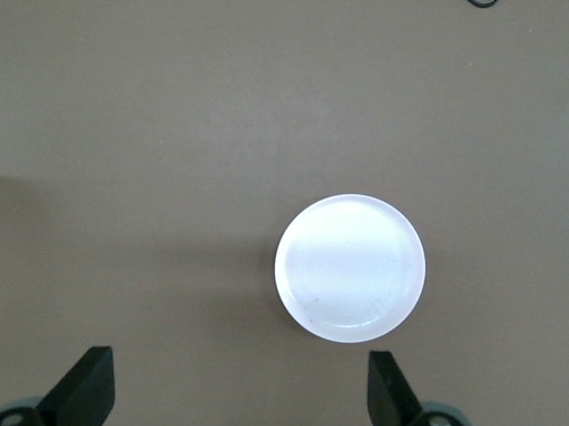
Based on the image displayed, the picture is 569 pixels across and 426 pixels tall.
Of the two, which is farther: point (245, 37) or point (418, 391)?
point (418, 391)

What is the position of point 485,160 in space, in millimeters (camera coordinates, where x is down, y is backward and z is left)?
(-66, -547, -252)

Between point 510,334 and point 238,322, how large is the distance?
0.349 meters

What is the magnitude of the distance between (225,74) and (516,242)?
425mm

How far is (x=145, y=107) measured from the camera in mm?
539

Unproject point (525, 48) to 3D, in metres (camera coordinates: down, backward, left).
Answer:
(-0.204, -0.537, -0.299)

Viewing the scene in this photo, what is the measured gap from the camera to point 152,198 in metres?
0.548

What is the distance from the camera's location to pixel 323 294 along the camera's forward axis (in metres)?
0.557

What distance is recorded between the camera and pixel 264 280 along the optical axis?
558 millimetres

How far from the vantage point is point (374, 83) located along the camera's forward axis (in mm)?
539

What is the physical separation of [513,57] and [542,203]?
7.33 inches

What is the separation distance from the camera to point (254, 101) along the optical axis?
1.770 feet

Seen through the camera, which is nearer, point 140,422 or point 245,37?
point 245,37

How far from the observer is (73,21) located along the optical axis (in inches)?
20.87

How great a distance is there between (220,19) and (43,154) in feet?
0.928

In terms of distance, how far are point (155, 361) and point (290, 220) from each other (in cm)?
25.4

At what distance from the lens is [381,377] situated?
131 mm

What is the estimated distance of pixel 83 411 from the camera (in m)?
0.126

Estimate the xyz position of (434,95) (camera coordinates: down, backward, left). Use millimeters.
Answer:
(-146, -541, -187)

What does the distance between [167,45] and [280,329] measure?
0.387m
